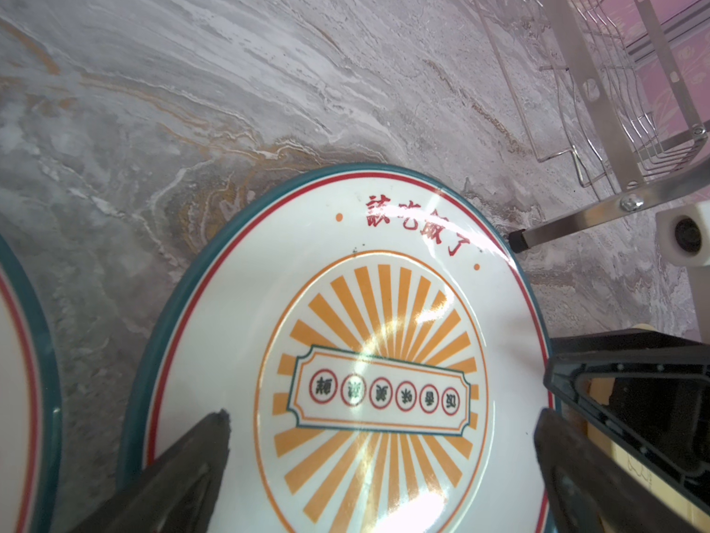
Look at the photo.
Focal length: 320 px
Q1. Which way is the scale-patterned plate at (349, 323) from the gripper, left or right?
A1. left

Q2. Robot self-check: advance 5 inches in gripper direction; still short of the scale-patterned plate at (349, 323)? Return a boolean.
A2. false

